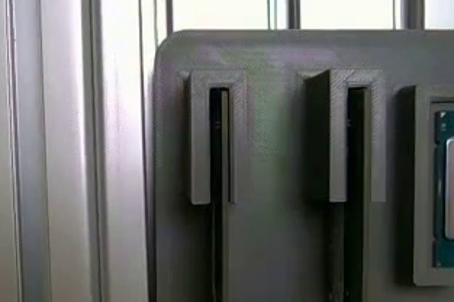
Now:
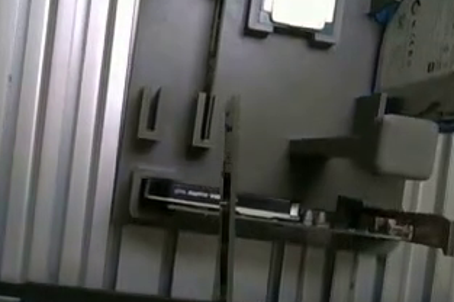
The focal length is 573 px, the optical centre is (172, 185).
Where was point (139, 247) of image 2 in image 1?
out of view
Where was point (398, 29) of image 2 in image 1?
out of view
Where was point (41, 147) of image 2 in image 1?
out of view
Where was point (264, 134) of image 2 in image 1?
out of view
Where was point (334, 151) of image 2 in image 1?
out of view
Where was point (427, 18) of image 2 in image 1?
out of view
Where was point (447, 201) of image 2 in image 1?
out of view
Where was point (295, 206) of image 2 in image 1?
out of view
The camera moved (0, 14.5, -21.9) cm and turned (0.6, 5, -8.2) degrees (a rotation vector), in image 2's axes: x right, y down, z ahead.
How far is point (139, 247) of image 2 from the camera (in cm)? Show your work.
In image 1: out of view, so can't triangulate
Depth by eye ≈ 40.1 cm
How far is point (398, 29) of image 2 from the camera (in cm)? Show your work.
In image 1: out of view, so can't triangulate
Depth by eye ≈ 38.0 cm
